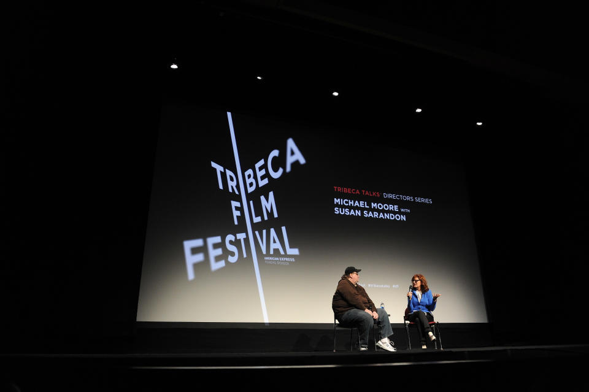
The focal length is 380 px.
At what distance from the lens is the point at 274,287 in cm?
441

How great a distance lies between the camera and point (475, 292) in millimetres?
5539

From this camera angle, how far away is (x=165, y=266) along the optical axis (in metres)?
4.02

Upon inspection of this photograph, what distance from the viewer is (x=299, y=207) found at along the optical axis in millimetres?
4773

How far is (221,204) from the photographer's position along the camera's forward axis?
4410 mm

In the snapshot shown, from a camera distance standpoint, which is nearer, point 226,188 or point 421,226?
point 226,188

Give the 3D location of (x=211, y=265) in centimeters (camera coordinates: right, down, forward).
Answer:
(-91, 77, 419)

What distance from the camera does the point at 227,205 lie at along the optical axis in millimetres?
4430

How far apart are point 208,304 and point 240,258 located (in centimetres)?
60

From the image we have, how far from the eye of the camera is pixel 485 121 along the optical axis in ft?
19.1

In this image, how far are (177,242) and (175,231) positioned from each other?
0.39 feet

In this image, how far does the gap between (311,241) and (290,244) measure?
287 mm

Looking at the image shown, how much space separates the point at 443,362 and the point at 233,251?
12.4ft

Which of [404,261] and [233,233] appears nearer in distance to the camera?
[233,233]

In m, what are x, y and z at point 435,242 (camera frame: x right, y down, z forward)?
(2.03, 0.67, 5.45)

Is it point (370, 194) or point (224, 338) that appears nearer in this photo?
point (224, 338)

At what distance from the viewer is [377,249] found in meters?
5.06

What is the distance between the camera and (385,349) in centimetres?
396

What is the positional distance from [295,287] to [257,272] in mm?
501

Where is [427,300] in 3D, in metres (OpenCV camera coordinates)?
(1.42, 1.12, 4.05)

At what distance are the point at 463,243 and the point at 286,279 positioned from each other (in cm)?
288
